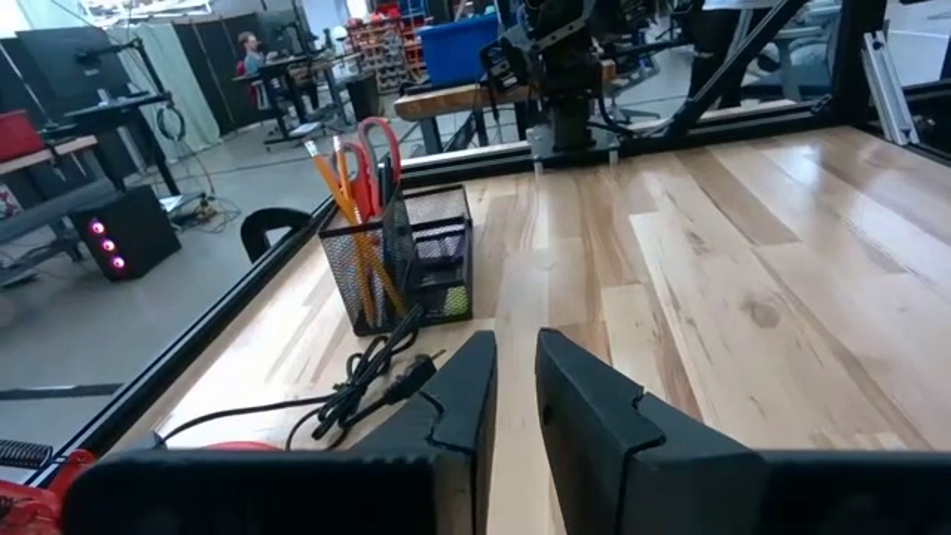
(1) gripper pushed 6 inches where it points... still short of the organizer located at 418,242? Write 1 for yes and 0 for no.
Solution: 1
(2) The organizer located at 418,242 sits on which side of the fingers, left or right?
Solution: Left, that's it.
